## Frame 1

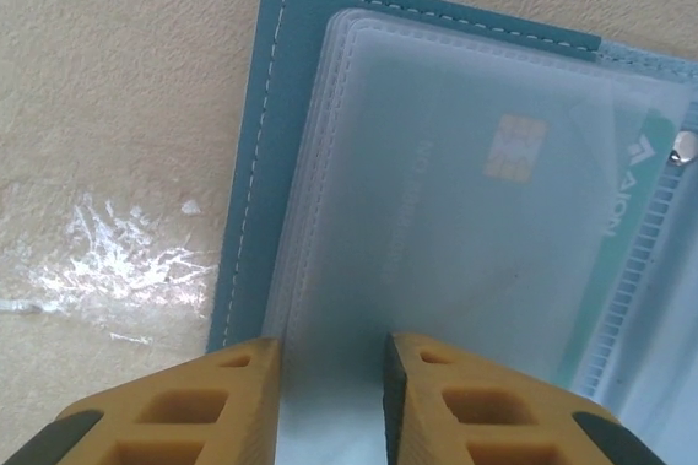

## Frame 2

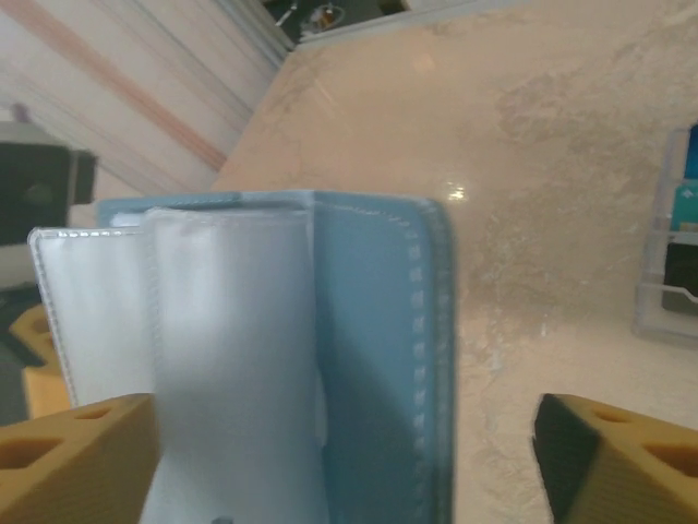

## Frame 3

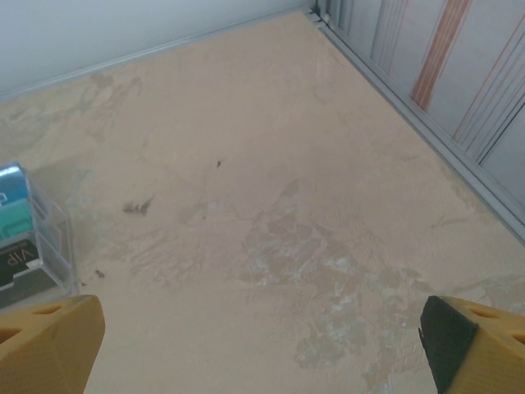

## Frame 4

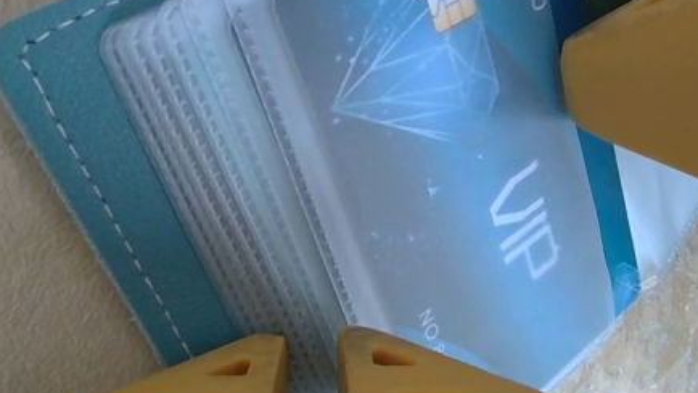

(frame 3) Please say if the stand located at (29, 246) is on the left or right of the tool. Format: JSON {"estimate": "left"}
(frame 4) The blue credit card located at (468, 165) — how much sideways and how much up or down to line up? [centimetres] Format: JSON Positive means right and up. {"right_cm": 2.5, "up_cm": 2.4}
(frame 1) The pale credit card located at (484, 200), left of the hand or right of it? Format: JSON {"estimate": "right"}
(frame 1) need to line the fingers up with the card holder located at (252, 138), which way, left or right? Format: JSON {"estimate": "left"}
